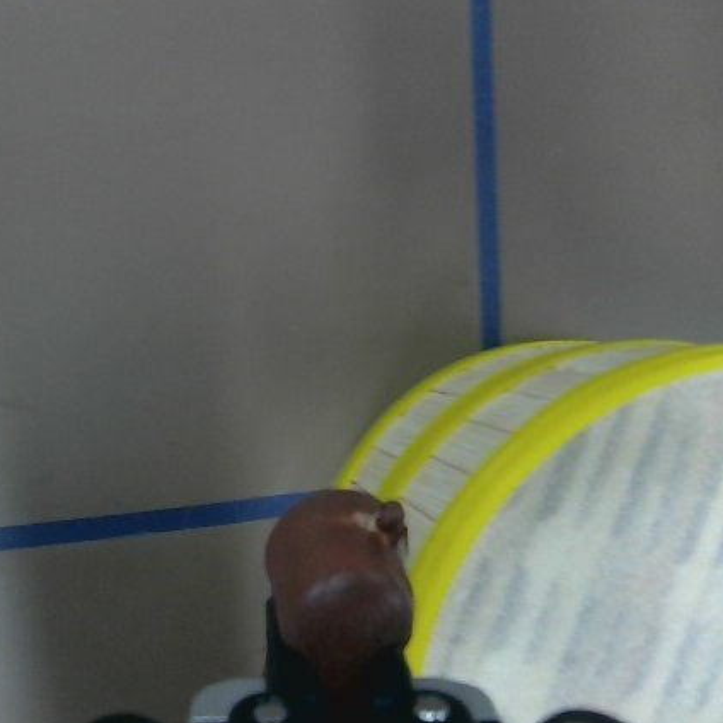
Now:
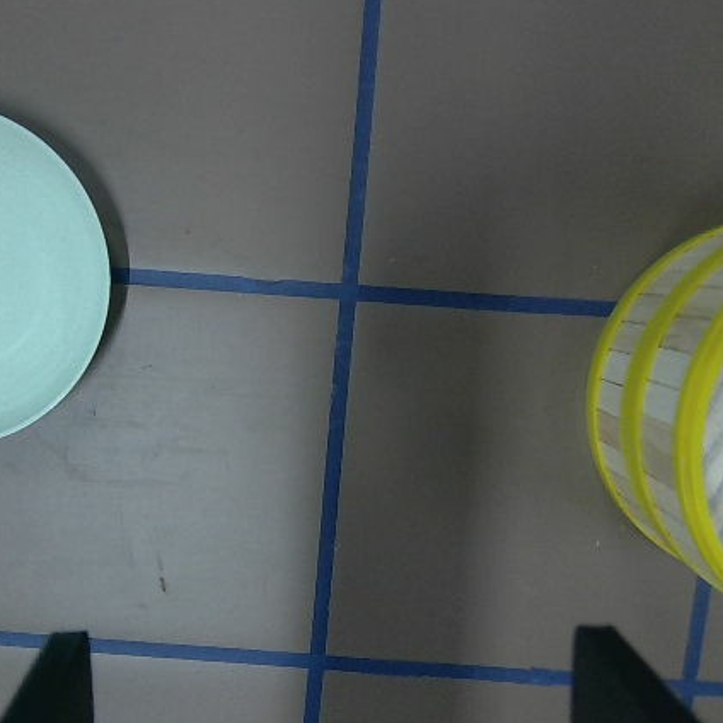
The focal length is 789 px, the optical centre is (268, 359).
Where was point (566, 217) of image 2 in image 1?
[240, 388]
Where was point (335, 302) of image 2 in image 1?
out of view
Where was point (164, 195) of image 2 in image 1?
out of view
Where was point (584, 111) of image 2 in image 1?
[237, 243]
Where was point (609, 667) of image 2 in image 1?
on the gripper
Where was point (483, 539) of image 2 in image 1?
out of view
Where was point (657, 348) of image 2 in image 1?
hidden
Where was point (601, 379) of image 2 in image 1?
hidden
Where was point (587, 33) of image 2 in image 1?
[222, 138]
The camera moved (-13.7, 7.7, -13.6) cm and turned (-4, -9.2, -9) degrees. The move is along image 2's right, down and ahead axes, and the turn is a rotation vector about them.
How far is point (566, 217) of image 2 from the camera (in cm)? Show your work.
Same point in image 1: (240, 388)
Lens distortion: small
Without the rotation = (240, 388) rotated by (4, 9.2, 9) degrees = (367, 338)
Shift in x = 367 − 566 = -199 px
Pixels from centre = 367 − 268 = 99 px
Depth = (focal length × move right − pixels from centre × move ahead) / shift = (789 × (-13.7) − 99 × (-13.6)) / (-199) = (-10809.3 − (-1346.4)) / (-199) = -9462.9 / (-199) = 47.6 cm
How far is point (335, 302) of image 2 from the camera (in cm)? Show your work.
Same point in image 1: out of view, so can't triangulate
Depth ≈ 48.3 cm
